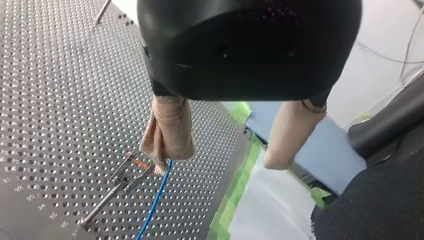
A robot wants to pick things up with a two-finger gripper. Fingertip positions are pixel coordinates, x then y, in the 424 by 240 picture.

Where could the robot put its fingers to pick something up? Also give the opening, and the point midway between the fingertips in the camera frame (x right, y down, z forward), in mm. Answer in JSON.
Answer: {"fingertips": [[106, 155], [152, 193]], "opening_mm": 76, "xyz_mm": [-110, 58, 391]}

